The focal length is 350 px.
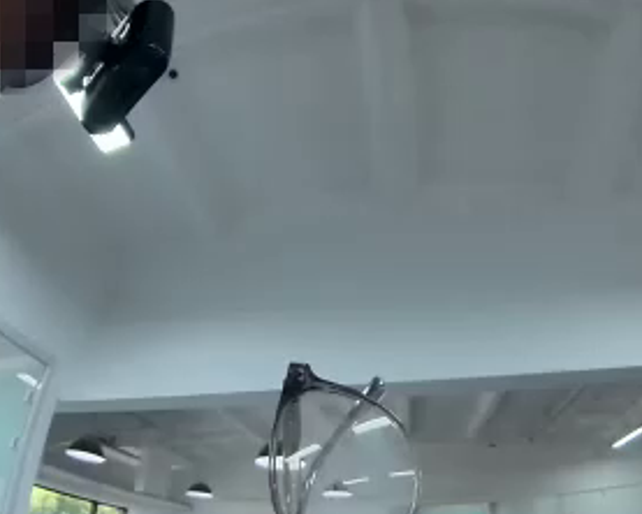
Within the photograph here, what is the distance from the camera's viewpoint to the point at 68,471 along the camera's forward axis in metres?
4.017

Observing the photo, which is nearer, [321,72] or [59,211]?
[321,72]

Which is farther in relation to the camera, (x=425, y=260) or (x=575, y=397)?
(x=575, y=397)

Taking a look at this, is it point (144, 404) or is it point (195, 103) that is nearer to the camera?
point (144, 404)

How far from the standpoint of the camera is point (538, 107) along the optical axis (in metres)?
2.214

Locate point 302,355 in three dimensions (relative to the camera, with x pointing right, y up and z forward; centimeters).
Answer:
(-11.7, -57.6, 202.7)

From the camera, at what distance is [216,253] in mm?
2907

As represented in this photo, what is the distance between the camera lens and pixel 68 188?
2.690 meters

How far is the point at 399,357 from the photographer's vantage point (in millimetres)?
1878

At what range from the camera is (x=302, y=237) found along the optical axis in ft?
9.230

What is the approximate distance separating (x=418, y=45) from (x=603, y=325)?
6.727 feet

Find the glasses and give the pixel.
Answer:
(339,489)

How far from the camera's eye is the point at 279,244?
9.219ft

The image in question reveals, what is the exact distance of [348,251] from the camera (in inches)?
102.18

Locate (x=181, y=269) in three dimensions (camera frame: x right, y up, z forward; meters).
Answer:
(-1.145, -0.070, 2.879)

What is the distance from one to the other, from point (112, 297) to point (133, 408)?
110.4 cm

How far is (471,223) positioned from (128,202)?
2754mm

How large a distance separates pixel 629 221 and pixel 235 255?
3205 mm
